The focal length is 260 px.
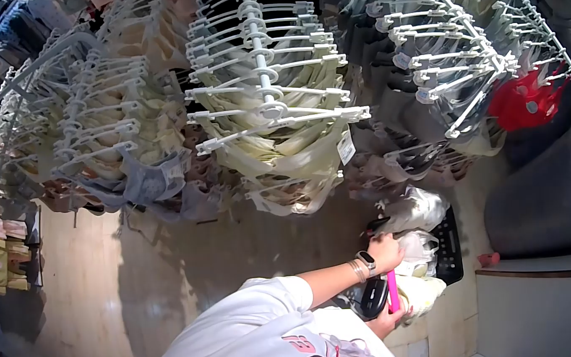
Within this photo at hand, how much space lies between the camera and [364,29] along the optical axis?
52.9 cm

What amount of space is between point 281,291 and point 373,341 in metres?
0.231

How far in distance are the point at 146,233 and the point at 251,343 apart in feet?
5.222

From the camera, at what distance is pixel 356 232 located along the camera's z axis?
1421mm

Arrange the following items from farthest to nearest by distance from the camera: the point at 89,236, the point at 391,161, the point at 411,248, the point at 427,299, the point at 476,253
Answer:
the point at 89,236 → the point at 476,253 → the point at 411,248 → the point at 427,299 → the point at 391,161

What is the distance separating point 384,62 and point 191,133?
0.589 metres

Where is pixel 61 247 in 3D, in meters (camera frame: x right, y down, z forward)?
(-2.063, 0.686, 1.655)

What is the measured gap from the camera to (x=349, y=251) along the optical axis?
4.661 feet

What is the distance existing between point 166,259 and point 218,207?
90.5 cm

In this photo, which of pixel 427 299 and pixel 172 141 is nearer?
pixel 172 141

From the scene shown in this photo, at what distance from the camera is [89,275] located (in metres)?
1.491

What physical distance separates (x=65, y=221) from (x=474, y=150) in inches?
113.95

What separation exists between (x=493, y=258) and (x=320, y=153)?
60.23 inches

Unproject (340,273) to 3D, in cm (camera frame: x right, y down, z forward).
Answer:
(11.7, 19.9, 51.0)

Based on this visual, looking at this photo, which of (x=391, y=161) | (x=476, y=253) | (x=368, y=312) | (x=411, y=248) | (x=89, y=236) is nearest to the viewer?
(x=368, y=312)

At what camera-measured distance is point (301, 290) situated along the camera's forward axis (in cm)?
44.0

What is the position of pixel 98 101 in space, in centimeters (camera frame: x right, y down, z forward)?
(-50.9, -20.4, 54.7)

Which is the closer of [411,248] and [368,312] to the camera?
[368,312]

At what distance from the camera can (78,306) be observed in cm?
142.2

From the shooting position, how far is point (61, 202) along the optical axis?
2.769ft

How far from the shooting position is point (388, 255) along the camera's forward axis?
54.9 cm

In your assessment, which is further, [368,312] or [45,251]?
[45,251]

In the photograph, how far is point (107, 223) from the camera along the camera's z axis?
1.586 m
